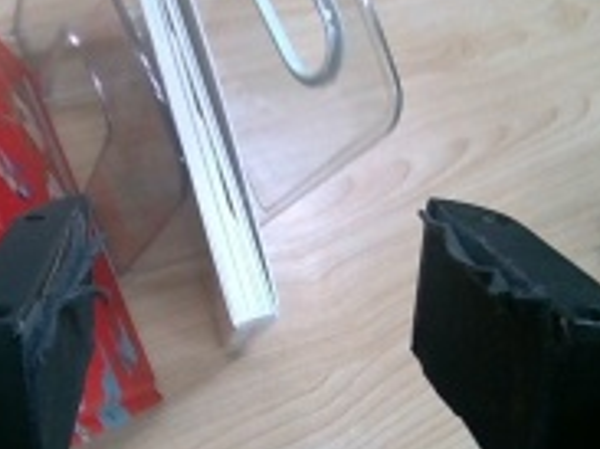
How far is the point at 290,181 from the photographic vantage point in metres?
0.33

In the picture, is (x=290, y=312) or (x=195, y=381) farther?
(x=290, y=312)

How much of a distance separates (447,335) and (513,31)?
0.47 meters

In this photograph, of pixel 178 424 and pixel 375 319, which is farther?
pixel 375 319

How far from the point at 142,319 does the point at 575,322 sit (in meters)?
0.29

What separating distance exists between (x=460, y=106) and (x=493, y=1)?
0.10 metres

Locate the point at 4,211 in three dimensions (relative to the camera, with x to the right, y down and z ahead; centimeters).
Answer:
(-10.4, -0.5, 23.8)

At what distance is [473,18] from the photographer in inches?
20.14

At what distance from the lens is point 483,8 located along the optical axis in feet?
1.70

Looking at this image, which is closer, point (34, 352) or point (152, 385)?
point (34, 352)

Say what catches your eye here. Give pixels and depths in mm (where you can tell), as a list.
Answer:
- clear holder [313,18]
- white book [198,145]: 237 mm

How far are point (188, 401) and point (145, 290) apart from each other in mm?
58

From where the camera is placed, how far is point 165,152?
249 mm

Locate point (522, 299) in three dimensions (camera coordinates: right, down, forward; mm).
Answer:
(24, 8, 82)

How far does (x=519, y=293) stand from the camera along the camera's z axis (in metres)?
0.08

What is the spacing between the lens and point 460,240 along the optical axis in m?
0.10

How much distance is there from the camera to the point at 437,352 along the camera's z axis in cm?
10.3

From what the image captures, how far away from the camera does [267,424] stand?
0.35m
